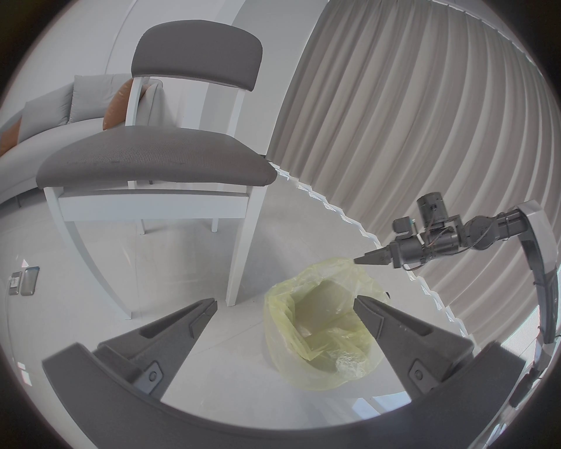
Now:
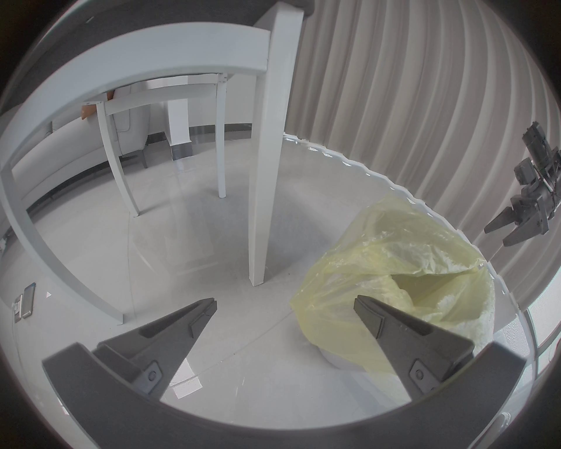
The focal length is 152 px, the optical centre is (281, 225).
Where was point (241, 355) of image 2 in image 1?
[213, 350]
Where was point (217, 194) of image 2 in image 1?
[210, 228]
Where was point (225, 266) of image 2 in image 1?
[209, 290]
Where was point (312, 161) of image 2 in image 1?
[296, 203]
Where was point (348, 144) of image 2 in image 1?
[331, 189]
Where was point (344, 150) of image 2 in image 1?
[327, 193]
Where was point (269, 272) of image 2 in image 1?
[240, 298]
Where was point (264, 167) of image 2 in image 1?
[240, 251]
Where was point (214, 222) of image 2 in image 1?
[205, 253]
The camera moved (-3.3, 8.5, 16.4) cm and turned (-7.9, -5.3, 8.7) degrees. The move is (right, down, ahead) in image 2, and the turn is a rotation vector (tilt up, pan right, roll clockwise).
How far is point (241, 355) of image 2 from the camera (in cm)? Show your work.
Same point in image 1: (213, 350)
Lens distortion: too large to triangulate
Depth by eye ≈ 21.6 cm
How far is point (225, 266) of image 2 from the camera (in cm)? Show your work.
Same point in image 1: (209, 290)
Lens distortion: too large to triangulate
Depth by eye ≈ 35.0 cm
